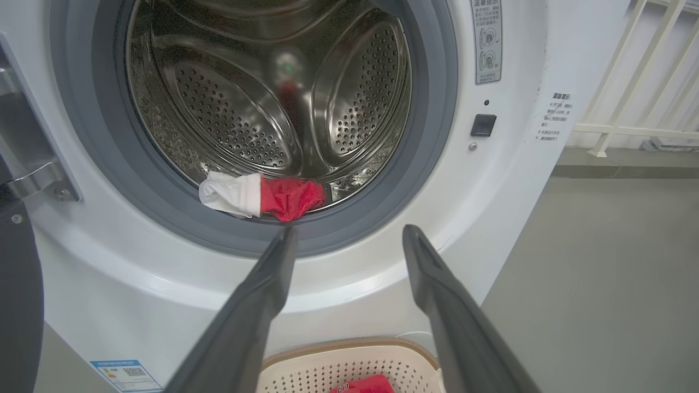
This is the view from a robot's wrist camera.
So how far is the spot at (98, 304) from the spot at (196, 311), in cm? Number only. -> 10.2
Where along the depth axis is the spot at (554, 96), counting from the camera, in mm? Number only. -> 230
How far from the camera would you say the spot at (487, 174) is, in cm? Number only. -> 27.8
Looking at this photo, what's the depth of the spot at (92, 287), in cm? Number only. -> 26.3
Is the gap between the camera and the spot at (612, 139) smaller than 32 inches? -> no
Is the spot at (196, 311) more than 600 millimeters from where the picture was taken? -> no
